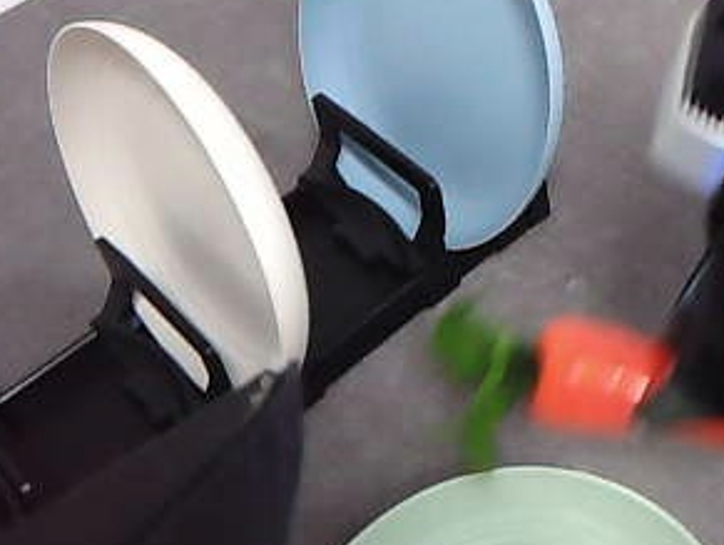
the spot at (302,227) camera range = 67.2 centimeters
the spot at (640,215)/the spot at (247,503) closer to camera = the spot at (247,503)
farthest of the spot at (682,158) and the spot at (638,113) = the spot at (638,113)
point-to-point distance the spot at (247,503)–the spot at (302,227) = 55.8 centimeters
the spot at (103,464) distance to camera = 60.5 centimeters
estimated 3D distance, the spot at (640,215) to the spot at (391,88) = 16.1 centimeters
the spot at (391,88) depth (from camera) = 64.3 centimeters
